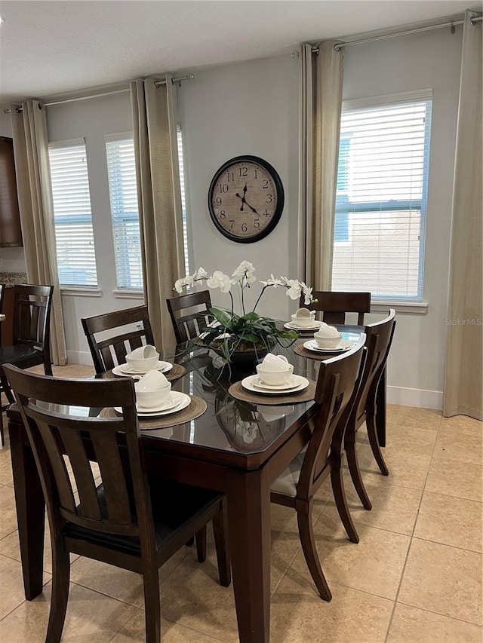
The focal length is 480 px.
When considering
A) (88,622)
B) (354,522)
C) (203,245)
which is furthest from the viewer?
(203,245)

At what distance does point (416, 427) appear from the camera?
3420 mm

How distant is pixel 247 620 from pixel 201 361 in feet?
3.91

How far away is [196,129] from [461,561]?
379cm

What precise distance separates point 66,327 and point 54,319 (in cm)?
18

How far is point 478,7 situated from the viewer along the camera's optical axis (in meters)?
3.06

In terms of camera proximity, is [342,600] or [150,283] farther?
[150,283]

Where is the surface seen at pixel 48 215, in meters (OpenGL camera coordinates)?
(-2.05, 1.12, -5.08)

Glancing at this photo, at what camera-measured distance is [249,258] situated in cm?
423

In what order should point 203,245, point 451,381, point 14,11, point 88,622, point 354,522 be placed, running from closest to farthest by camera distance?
point 88,622
point 354,522
point 14,11
point 451,381
point 203,245

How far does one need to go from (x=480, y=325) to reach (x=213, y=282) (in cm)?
223

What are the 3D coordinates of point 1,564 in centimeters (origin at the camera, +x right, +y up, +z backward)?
(-106, -107, -211)

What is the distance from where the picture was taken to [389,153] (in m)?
3.62

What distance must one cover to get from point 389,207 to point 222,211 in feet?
4.70

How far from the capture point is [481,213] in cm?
327

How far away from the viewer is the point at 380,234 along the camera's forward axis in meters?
3.77

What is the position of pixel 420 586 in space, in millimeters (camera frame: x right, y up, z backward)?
(717, -1059, -1910)

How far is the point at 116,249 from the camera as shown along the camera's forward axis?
16.3ft

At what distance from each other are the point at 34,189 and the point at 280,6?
3.23 meters

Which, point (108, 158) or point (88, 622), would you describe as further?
point (108, 158)

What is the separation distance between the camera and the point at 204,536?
2.06 metres

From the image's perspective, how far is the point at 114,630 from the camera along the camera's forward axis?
5.65 ft

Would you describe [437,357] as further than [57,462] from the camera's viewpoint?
Yes
